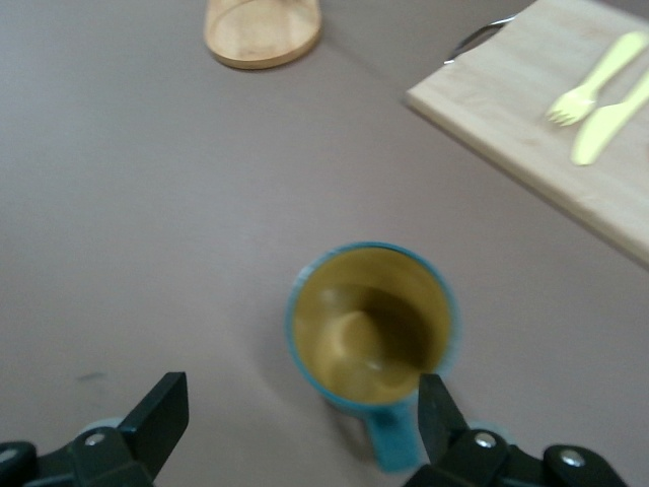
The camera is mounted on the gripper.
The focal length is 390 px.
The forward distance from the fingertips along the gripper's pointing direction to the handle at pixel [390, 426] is 4.1cm.
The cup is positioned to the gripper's right.
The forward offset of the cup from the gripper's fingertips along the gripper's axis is 11.7cm.
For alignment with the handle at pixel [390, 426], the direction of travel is right.
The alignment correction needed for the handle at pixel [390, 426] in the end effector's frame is 4.4cm to the right and 3.7cm down.
